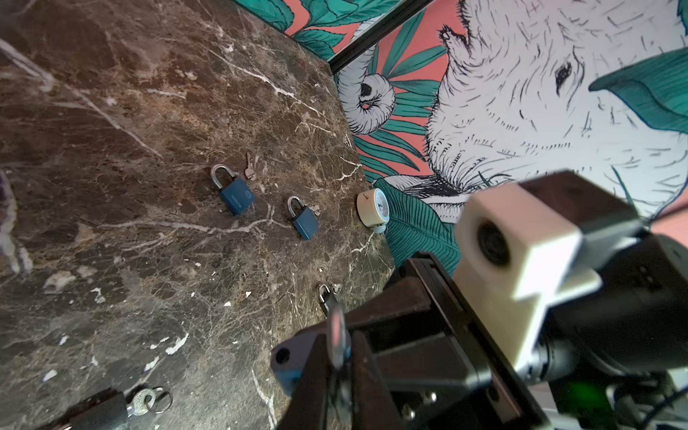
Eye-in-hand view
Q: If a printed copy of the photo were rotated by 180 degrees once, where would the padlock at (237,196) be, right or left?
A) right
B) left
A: A) right
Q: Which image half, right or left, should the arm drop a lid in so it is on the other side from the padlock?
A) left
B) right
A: B) right
